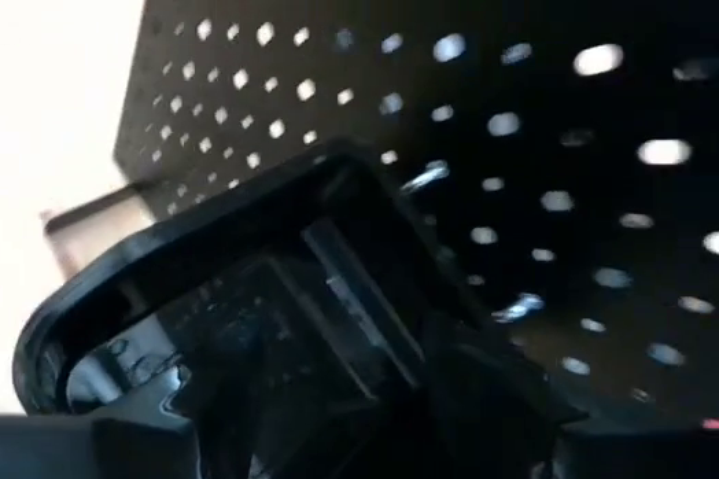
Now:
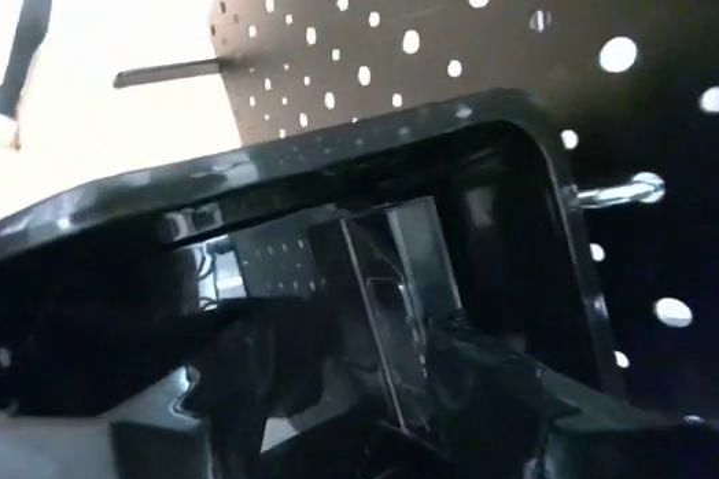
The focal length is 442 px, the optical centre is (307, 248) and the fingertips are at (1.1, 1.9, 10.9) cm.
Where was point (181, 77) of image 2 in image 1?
[105, 207]
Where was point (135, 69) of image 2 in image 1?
[65, 211]
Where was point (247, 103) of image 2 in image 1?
[167, 212]
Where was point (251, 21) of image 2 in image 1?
[153, 148]
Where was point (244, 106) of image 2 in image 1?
[166, 215]
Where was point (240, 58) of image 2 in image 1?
[152, 177]
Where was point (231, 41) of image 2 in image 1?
[139, 167]
